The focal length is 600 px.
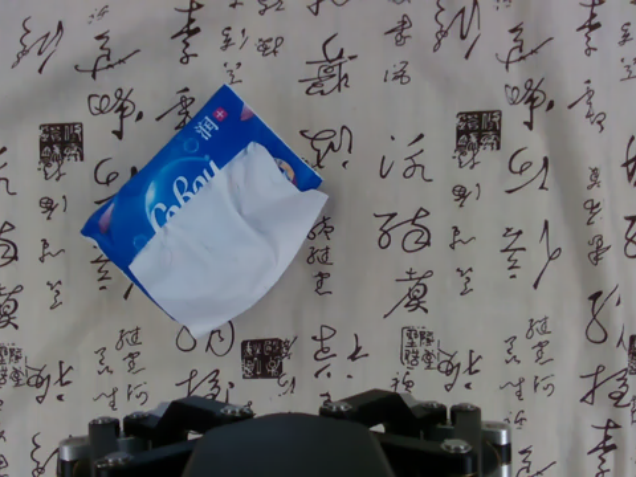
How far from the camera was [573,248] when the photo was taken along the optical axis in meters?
0.454

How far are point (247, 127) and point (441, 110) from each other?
5.93 inches

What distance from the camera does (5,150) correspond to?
1.422 ft

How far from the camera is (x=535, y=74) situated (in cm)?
45.1

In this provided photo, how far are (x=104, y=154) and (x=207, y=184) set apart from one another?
10.4cm

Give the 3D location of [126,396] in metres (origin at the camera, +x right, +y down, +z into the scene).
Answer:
(-0.142, 0.117, 0.438)

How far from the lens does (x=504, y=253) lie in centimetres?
45.3

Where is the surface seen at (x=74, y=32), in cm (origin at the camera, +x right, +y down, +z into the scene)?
(-17.5, -14.8, 42.7)

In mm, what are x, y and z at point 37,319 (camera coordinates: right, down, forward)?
(-207, 60, 434)

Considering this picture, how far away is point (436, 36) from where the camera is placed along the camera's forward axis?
447 mm

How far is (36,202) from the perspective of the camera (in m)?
0.435

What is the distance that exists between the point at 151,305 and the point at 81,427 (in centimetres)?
10.4

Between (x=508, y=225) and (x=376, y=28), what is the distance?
0.574 feet

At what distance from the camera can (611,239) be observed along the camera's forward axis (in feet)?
1.491

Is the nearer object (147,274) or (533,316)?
(147,274)

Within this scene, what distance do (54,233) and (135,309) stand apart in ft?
0.268

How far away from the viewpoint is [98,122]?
1.436 feet

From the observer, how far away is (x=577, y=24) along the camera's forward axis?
453 mm

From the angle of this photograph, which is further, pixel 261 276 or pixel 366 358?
pixel 366 358

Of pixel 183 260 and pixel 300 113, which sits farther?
pixel 300 113

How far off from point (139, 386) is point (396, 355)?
0.193m
